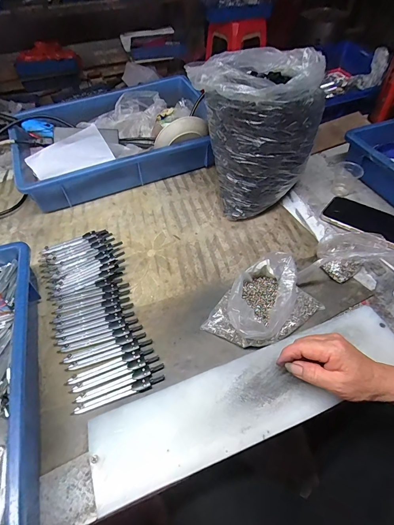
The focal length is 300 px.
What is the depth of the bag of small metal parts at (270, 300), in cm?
42.3
